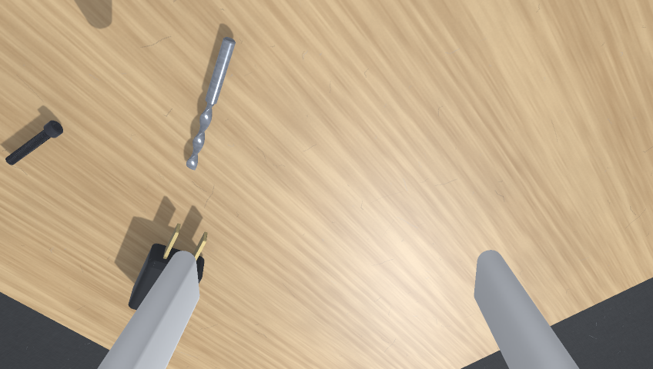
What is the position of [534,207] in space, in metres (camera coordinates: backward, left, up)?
(-0.249, -0.102, -0.012)

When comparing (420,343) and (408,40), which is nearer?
(408,40)

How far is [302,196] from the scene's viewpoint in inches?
9.12

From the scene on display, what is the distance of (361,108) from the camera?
20.7cm

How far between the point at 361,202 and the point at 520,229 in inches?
3.37

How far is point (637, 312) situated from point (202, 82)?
1512mm

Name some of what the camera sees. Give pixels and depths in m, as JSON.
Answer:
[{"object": "bolt", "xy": [35, 141], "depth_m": 0.197}]

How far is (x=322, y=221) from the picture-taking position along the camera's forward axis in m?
0.242

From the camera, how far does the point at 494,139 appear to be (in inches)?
8.77

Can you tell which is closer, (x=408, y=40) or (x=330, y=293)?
(x=408, y=40)

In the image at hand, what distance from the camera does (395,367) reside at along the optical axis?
320 mm

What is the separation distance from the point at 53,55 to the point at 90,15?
0.86 inches

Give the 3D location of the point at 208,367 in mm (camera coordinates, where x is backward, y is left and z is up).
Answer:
(-302, 71, -110)

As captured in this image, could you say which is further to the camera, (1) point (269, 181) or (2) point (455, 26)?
(1) point (269, 181)

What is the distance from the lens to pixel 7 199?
8.59 inches

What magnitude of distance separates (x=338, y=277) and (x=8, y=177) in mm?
159

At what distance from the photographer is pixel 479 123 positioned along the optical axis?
217 mm

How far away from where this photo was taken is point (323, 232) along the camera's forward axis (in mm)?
246
